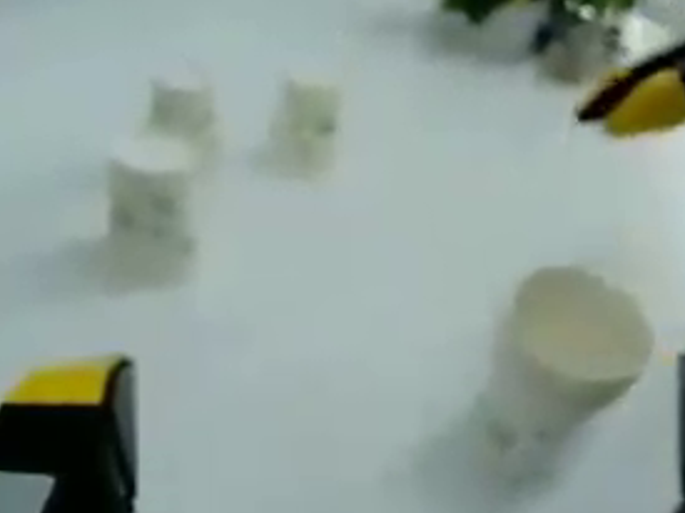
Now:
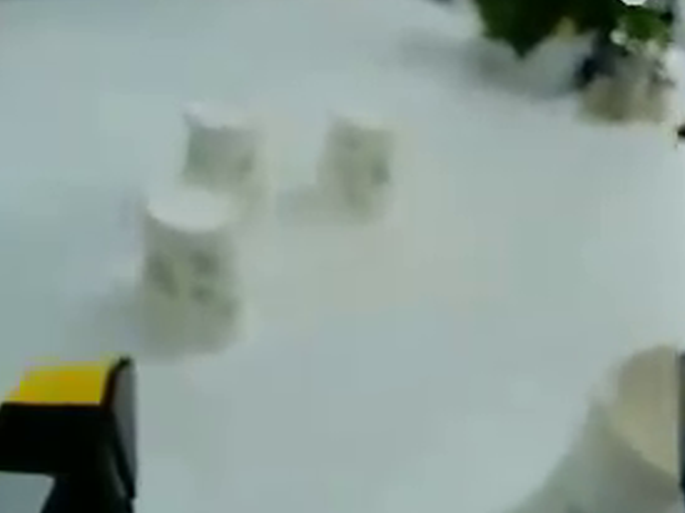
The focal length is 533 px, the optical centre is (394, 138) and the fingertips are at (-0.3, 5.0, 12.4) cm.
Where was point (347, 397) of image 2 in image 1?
[292, 323]
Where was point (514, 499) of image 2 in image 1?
[445, 416]
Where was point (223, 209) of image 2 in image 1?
[181, 155]
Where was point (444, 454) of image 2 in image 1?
[379, 374]
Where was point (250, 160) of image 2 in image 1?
[209, 116]
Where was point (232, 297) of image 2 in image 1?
[190, 236]
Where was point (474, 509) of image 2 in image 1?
[405, 424]
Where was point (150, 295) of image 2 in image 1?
[115, 240]
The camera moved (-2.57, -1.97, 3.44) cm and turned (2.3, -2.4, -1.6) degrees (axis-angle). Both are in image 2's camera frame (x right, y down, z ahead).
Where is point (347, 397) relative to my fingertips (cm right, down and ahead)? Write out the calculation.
Same point in image 1: (292, 323)
Lens distortion: too large to triangulate
Depth ≈ 26.6 cm
Right of the camera ≈ -2.6 cm
Down from the camera ≈ 14.2 cm
Offset = (right, down, depth) - fingertips = (-2.6, 14.2, 26.6) - (-0.3, 5.0, 12.4) = (-2.3, 9.2, 14.2) cm
Between the fingers? no
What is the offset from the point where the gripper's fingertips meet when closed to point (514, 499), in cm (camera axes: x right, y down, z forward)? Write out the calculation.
Same point in image 1: (445, 416)
Lens distortion: too large to triangulate
Depth ≈ 22.0 cm
Right of the camera ≈ 6.1 cm
Down from the camera ≈ 18.3 cm
Offset = (right, down, depth) - fingertips = (6.1, 18.3, 22.0) - (-0.3, 5.0, 12.4) = (6.4, 13.3, 9.6) cm
Between the fingers? no
